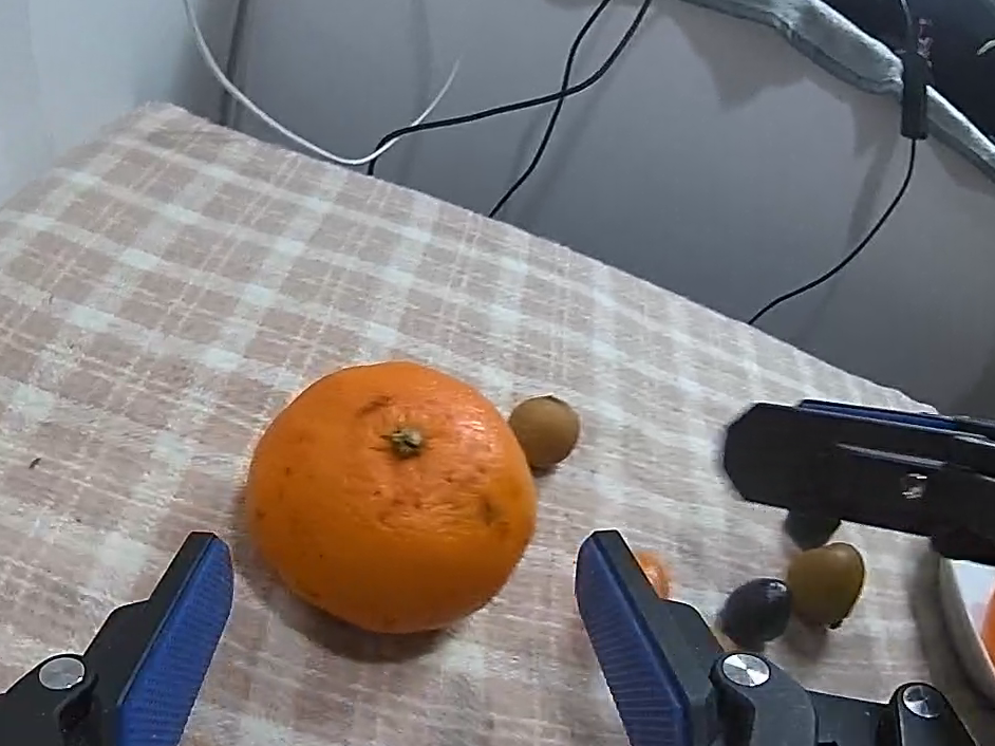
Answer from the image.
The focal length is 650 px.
- Hey, how wide's the large orange at (x=388, y=500)?
a) 0.113 m
b) 0.065 m
- b
